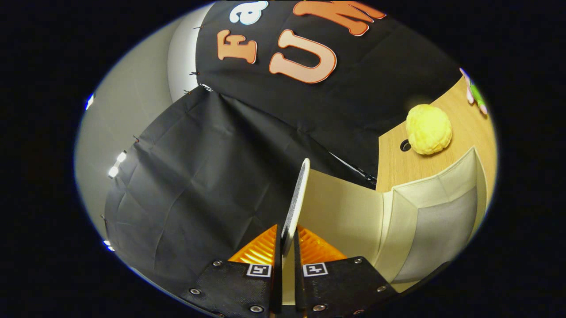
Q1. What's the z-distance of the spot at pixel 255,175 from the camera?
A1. 75.4 cm

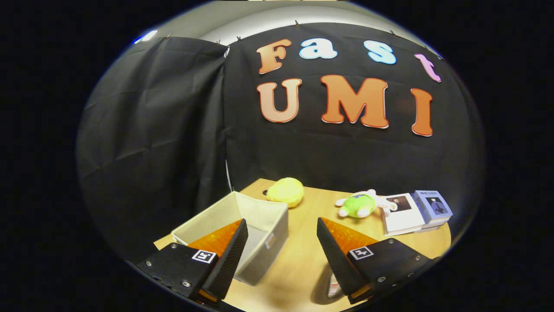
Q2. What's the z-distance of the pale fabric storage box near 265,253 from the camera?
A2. 26.4 cm

